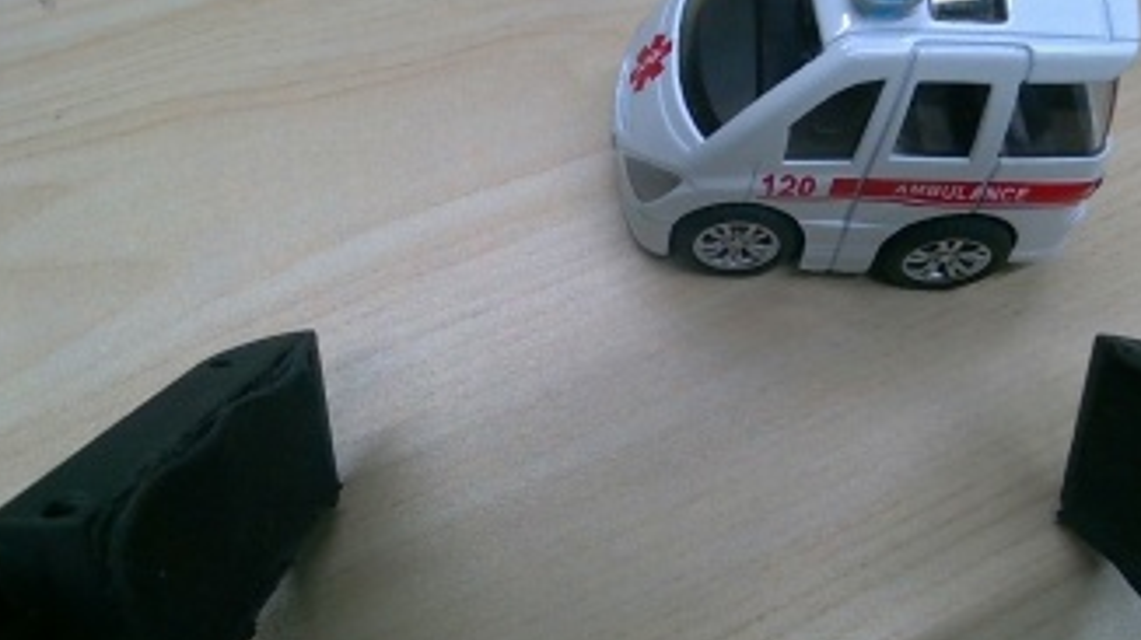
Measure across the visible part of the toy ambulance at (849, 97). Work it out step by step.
Physical span ≈ 5.9 cm
Opposite edges: (614, 97), (1114, 97)
Apparent span = 1114 - 614 = 500 px
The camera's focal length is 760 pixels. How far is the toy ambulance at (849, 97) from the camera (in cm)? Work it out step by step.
Depth = focal length * physical span / apparent span = 760 * 5.9 / 500 = 9.0 cm
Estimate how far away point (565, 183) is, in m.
0.12
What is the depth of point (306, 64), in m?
0.13
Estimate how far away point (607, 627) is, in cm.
9.0
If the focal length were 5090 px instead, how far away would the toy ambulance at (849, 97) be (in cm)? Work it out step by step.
Depth = focal length * physical span / apparent span = 5090 * 5.9 / 500 = 60.1 cm
